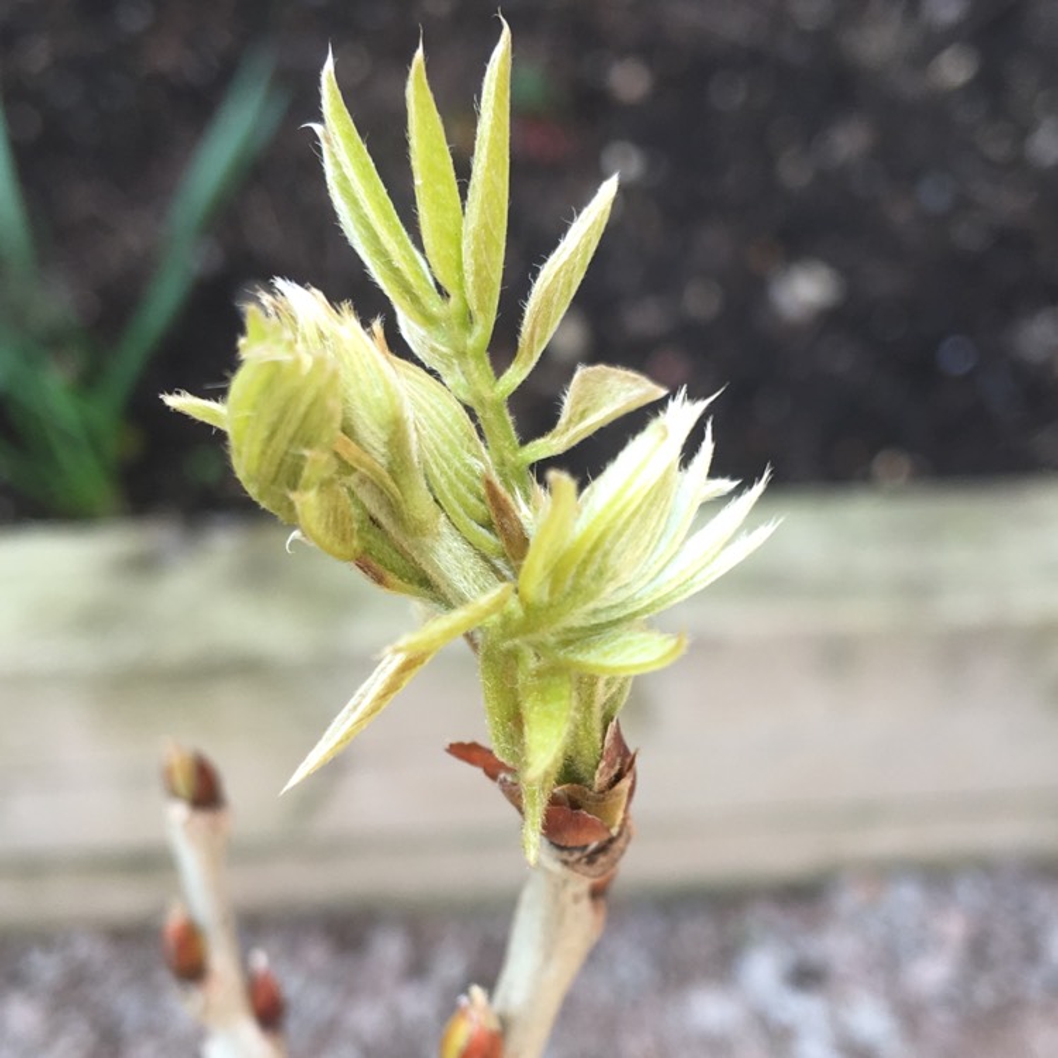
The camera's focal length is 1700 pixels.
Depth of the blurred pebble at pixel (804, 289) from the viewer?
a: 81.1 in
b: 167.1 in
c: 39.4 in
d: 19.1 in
d
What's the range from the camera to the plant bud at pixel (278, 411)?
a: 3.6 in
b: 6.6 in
b
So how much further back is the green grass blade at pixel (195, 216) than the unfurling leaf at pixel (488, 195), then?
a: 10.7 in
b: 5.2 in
a
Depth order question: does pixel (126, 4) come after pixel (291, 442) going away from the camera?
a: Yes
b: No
a
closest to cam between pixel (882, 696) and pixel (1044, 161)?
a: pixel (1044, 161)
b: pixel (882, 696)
b
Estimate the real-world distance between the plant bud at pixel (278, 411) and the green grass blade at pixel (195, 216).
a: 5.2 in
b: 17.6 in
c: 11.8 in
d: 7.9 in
c
